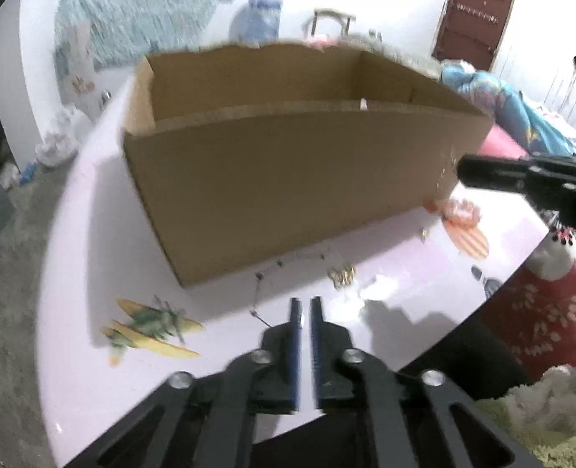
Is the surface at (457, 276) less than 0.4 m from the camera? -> Yes.
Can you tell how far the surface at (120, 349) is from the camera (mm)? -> 127 mm.
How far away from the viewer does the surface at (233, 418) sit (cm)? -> 5.2 cm.
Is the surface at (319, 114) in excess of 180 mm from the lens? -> No.
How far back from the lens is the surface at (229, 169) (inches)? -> 4.2 in.
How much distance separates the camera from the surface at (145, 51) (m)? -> 1.274 m.
